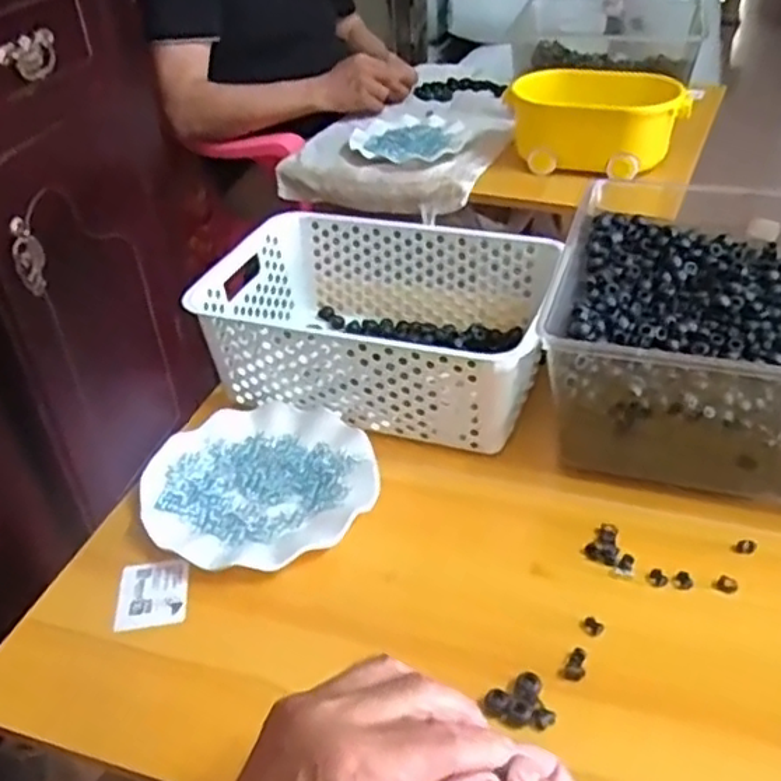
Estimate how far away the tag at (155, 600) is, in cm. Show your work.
Edge pixels: (117, 595), (187, 595)
Actual span ≈ 5.2 cm
Span in the image = 187 − 117 = 70 px
Focal length ≈ 800 px
Distance = focal length × actual span / span in the image = 800 × 5.2 / 70 = 59.4 cm
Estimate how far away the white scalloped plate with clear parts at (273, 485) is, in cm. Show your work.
Edge pixels: (139, 485), (380, 485)
Actual span ≈ 19.7 cm
Span in the image = 380 − 139 = 241 px
Distance = focal length × actual span / span in the image = 800 × 19.7 / 241 = 65.4 cm
